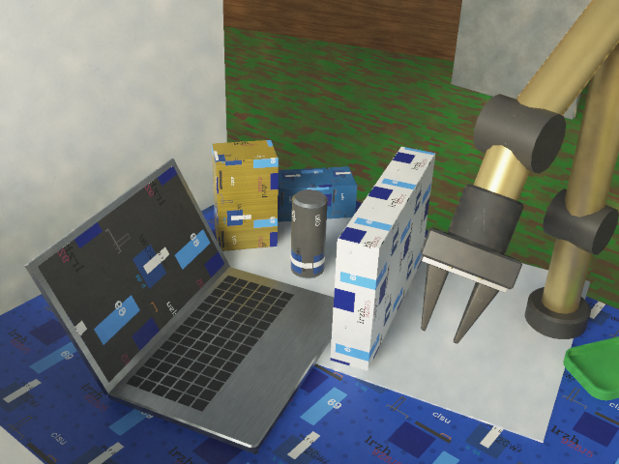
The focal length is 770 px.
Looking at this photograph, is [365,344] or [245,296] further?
[245,296]

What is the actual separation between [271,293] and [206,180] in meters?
0.518

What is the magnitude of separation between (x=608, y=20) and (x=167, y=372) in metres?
0.669

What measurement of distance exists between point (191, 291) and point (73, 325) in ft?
0.717

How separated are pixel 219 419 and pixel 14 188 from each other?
561 mm

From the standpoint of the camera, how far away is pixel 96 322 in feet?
3.153

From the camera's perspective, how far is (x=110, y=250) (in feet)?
3.293

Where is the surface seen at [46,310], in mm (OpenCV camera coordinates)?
(-381, 114, 1113)

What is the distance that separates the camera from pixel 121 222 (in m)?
1.029

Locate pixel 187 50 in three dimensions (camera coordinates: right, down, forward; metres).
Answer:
(-0.226, -0.335, 1.418)

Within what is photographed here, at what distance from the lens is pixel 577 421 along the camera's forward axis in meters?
0.958

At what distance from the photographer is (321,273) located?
3.936 ft

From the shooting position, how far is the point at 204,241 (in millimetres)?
1159

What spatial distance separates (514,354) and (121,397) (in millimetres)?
528

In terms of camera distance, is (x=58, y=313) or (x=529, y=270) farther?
(x=529, y=270)

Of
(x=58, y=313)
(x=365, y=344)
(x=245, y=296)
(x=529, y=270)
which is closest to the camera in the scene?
(x=58, y=313)

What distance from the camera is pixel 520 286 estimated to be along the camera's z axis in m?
1.196

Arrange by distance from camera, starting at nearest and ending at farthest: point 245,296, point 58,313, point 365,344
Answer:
point 58,313 → point 365,344 → point 245,296

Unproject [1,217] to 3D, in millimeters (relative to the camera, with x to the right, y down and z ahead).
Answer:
(-494, -24, 1232)

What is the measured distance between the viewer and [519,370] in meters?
1.032

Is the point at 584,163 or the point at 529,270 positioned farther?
the point at 529,270

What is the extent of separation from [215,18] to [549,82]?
31.50 inches

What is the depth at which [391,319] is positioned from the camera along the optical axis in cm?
110.2
